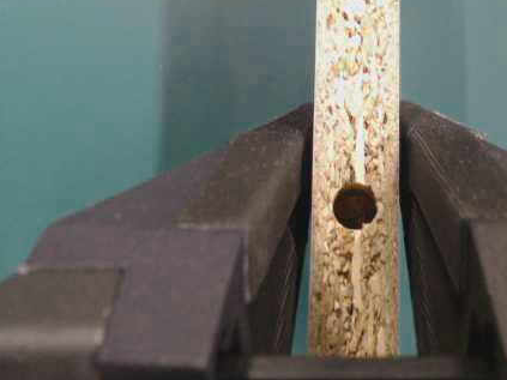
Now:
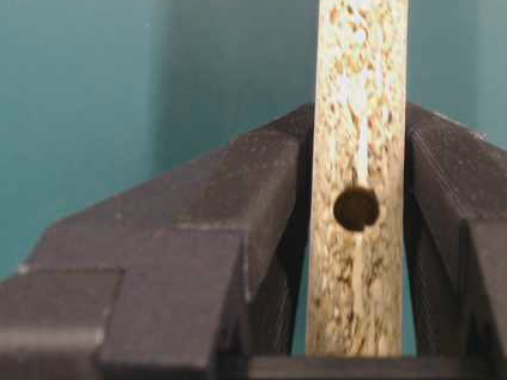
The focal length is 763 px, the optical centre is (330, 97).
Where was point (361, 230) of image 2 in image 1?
[359, 226]
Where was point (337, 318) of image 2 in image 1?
[337, 310]
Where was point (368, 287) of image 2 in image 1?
[367, 280]
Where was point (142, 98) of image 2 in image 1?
[145, 108]
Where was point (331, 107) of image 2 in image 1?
[329, 108]
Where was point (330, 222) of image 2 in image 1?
[329, 219]
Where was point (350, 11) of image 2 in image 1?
[345, 17]
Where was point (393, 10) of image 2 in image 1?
[386, 15]
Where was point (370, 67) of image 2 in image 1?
[366, 70]
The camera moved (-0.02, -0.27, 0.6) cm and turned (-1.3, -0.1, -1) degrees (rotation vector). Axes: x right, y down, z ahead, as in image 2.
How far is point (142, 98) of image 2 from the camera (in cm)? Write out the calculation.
Match in image 1: (145, 108)
Lens distortion: small
With the camera's turn undone = (145, 108) rotated by (1.3, 0.1, 1) degrees = (146, 87)
Shift in y = 87 − 98 = -11 px
Pixels from centre = 87 − 97 = -10 px
Depth = (focal length × move down − pixels from centre × move ahead) ÷ shift = (763 × (-0.27) − (-10) × 0.6) ÷ (-11) = (-206.01 − (-6)) ÷ (-11) = -200.01 ÷ (-11) = 18.2 cm
